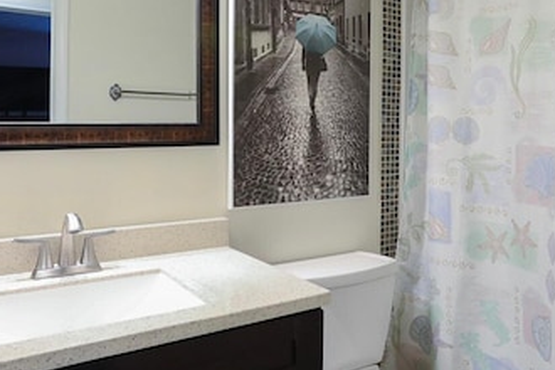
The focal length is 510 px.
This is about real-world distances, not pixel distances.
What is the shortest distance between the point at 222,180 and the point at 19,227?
1.95ft

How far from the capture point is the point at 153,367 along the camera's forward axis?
1.05 metres

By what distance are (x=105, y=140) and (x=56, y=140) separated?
0.41ft

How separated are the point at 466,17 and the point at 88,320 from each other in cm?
160

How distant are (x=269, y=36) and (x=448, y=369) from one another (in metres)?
1.44

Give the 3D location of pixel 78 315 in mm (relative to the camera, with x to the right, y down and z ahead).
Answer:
(-493, 321, 1366)

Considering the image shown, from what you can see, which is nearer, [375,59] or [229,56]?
[229,56]

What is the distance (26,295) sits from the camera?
4.31 feet

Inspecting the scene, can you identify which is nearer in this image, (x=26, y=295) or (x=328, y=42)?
(x=26, y=295)

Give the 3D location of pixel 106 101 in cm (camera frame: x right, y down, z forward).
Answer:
(-49, -25, 152)

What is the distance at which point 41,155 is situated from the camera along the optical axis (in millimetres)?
1457

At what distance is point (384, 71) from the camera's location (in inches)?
81.5

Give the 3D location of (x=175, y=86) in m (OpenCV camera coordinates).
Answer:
(-0.31, -0.31, 1.61)

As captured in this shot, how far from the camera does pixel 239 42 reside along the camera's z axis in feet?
5.47

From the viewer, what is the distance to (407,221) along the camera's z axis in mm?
2132

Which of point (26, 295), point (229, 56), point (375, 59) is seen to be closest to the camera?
point (26, 295)

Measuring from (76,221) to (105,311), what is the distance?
25 centimetres

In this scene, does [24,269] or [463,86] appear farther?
[463,86]

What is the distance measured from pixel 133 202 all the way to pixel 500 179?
4.07 feet

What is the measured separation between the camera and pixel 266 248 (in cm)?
184

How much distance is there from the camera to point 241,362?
114 cm

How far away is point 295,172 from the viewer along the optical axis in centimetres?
185

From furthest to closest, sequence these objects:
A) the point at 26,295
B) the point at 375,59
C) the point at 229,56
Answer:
the point at 375,59, the point at 229,56, the point at 26,295
